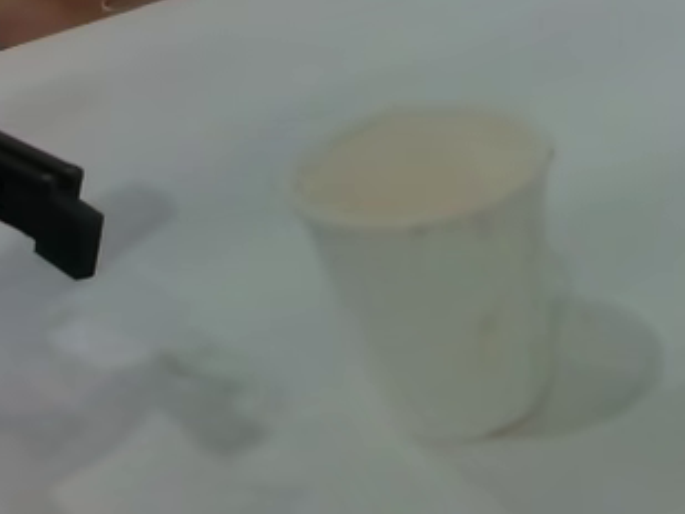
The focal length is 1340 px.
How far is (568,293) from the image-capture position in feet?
1.489

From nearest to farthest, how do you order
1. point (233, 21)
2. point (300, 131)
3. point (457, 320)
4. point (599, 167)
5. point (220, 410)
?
point (457, 320) < point (220, 410) < point (599, 167) < point (300, 131) < point (233, 21)

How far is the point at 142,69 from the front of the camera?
713 millimetres

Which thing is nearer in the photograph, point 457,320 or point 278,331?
point 457,320

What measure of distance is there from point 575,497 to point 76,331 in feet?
0.707

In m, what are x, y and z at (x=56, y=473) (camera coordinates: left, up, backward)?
(0.089, -0.068, -0.432)

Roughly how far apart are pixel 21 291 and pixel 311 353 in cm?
14.0

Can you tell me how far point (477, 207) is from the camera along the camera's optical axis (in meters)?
0.343

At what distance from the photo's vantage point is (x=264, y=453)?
0.415 metres

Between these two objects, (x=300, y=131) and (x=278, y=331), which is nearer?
(x=278, y=331)

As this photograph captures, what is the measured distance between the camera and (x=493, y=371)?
1.248 feet

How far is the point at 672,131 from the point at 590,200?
58 mm

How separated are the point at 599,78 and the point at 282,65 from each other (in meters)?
0.169

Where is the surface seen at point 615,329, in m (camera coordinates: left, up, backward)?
(-0.088, -0.023, -0.430)

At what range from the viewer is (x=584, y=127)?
0.555 metres

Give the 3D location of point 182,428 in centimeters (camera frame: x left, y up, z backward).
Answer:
(5.1, -5.5, -43.7)

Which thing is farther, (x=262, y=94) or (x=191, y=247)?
(x=262, y=94)

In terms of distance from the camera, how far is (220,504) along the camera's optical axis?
0.399m

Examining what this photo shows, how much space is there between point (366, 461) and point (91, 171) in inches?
10.51

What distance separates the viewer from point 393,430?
1.346 feet

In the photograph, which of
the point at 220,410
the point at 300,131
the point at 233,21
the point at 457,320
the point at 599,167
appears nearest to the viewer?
the point at 457,320

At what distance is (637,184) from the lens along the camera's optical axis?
0.505 meters

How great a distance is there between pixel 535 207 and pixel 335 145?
0.068 metres
